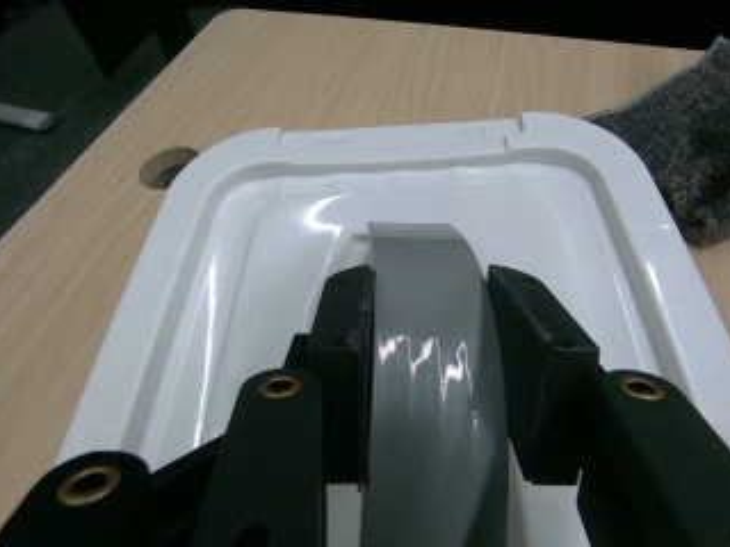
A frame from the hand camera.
Give me the range from the camera to the spot at pixel column 703, row 441. Answer: About 0.058m
Compute the norm of the vector from the spot at pixel column 703, row 441 to the spot at pixel column 14, row 409. Answer: About 0.332m
Can you tell if the spot at pixel column 94, row 301 is more than 0.4m away from the camera? Answer: No
Is it the spot at pixel column 131, row 71 or the spot at pixel column 158, row 500 that's closer to the camera? Answer: The spot at pixel column 158, row 500
In this image, is the spot at pixel column 247, row 42 over 0.28m away from the camera? Answer: Yes
